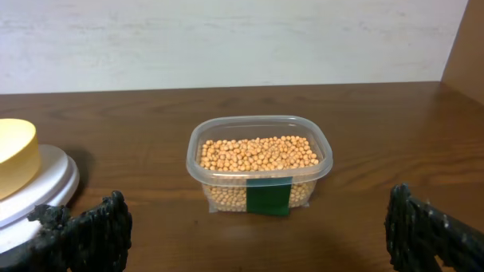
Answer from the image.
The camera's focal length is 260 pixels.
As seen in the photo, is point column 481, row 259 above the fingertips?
No.
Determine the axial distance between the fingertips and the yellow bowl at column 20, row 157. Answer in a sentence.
The along-axis distance from the fingertips to the yellow bowl at column 20, row 157 works out to 154 millimeters.
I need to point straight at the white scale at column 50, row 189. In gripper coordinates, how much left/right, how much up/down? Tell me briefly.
Shift 224 millimeters left and 109 millimeters down.
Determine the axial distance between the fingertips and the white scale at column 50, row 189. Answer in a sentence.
The along-axis distance from the fingertips to the white scale at column 50, row 189 works out to 155 millimeters.
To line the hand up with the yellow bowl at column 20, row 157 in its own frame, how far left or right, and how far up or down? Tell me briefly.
Move 241 millimeters left and 67 millimeters down.
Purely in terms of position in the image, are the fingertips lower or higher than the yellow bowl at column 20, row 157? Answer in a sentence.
In the image, the fingertips appear lower than the yellow bowl at column 20, row 157.
